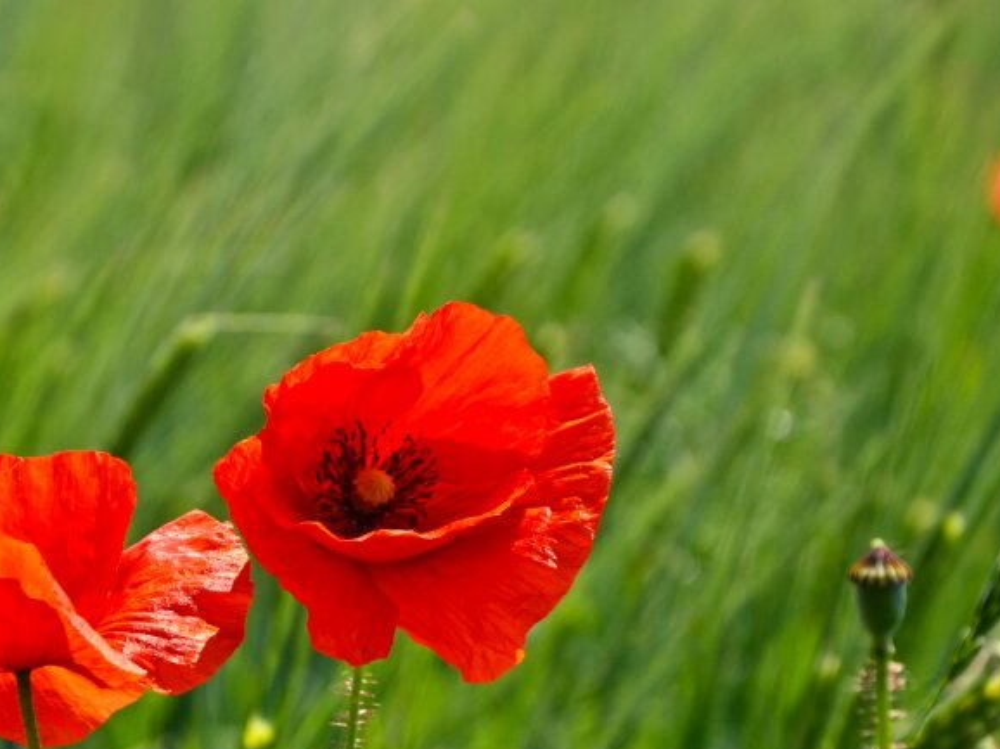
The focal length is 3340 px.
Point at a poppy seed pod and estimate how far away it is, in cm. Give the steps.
Pixel: (881, 590)
Edges: (878, 538), (883, 646)
Span in pixels = √((883 − 878)² + (646 − 538)²) = 108 px
True span ≈ 1.7 cm
Distance = focal length × true span ÷ span in pixels = 3340 × 1.7 ÷ 108 = 52.6 cm
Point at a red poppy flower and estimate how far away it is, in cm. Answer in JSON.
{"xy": [28, 594], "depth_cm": 51.2}
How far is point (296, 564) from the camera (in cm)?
52.9
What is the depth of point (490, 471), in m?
0.560
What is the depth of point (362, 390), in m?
0.560
